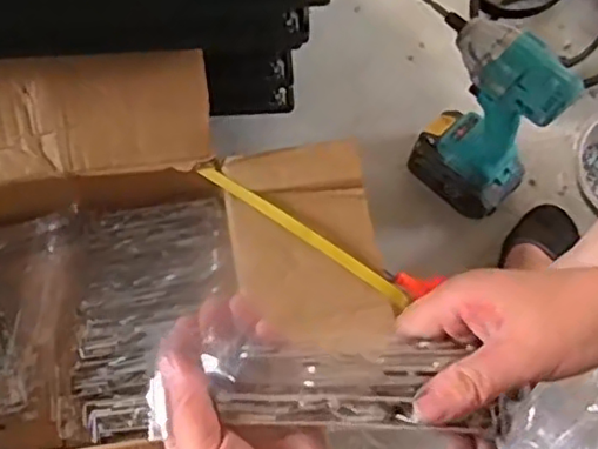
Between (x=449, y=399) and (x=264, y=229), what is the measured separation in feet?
1.253

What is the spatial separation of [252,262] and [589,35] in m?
0.647

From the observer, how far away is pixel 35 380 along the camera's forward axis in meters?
0.764

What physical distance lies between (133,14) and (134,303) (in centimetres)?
33.7

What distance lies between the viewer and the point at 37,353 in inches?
30.47

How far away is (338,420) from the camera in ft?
1.216

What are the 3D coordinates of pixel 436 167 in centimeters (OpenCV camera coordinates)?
(16.6, -7.1, 88.6)

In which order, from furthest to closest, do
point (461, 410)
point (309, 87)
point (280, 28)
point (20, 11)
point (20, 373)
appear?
point (309, 87) > point (20, 373) > point (280, 28) > point (20, 11) > point (461, 410)

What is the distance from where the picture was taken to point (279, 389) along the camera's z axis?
369 millimetres

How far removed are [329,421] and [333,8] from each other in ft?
2.425

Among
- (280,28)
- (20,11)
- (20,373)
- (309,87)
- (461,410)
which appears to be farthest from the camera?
(309,87)

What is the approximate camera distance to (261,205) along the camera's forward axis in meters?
0.723

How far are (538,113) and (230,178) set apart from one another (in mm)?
308

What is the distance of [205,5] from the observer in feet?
2.083

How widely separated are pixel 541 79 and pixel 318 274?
28.0 centimetres

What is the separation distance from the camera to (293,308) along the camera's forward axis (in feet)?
2.275

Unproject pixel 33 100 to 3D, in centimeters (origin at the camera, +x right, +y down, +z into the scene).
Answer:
(-28.1, -13.1, 71.2)

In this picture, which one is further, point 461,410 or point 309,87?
point 309,87

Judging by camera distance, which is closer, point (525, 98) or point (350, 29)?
point (525, 98)

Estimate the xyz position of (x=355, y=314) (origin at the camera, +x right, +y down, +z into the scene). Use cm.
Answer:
(5.3, 8.6, 69.5)

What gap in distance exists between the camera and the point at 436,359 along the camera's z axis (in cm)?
37.6

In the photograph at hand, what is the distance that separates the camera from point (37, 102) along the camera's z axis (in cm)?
71.3
